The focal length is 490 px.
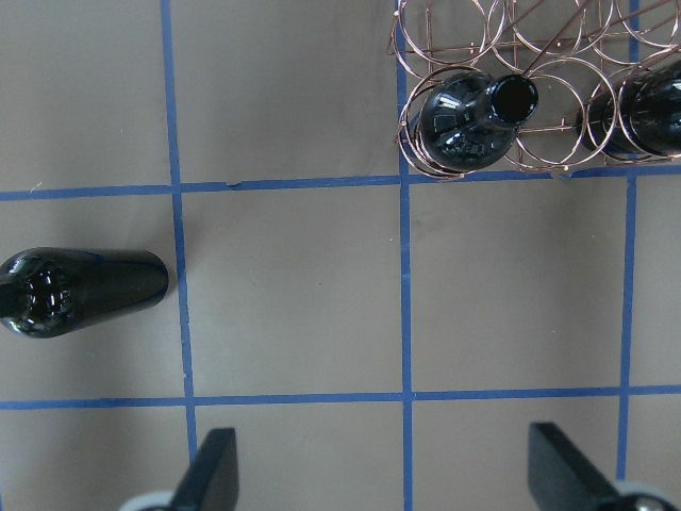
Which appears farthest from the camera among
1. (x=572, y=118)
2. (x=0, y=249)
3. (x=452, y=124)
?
(x=0, y=249)

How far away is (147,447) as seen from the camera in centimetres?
56.5

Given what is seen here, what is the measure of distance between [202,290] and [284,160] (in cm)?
16.9

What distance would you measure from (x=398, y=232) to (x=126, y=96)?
0.32 m

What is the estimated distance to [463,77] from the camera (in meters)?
0.35

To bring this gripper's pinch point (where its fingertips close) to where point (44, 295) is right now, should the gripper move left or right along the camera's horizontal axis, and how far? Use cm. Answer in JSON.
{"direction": "left", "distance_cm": 23.1}

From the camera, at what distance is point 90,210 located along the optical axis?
0.54 metres

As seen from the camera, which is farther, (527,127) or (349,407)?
(349,407)

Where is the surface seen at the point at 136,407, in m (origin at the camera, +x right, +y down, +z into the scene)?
(-0.239, 0.177, 0.559)

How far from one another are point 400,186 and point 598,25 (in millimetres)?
258

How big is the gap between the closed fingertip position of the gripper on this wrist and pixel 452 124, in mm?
241

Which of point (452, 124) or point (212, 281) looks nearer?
point (452, 124)

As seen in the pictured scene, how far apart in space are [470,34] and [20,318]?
0.47 m

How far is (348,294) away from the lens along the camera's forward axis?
1.765 feet

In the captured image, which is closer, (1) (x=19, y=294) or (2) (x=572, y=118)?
(1) (x=19, y=294)

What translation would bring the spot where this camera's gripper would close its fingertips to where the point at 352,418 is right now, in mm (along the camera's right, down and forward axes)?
(-4, 128, 394)

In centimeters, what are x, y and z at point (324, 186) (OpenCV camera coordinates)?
(-2.4, -7.0, 52.6)

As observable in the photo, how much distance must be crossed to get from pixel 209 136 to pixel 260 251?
133 mm

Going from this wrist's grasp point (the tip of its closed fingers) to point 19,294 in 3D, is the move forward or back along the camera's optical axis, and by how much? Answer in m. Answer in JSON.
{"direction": "forward", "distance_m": 0.187}

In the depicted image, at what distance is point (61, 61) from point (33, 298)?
0.30m

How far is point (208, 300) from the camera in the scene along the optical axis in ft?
1.78

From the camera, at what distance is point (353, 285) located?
1.762 ft

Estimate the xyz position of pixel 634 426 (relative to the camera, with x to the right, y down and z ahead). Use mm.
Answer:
(321, 194, 546)

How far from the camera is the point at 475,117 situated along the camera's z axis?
309 mm

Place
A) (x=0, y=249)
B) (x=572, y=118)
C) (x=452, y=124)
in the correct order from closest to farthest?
(x=452, y=124)
(x=572, y=118)
(x=0, y=249)

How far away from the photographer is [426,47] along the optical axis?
0.51m

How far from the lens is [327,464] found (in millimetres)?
561
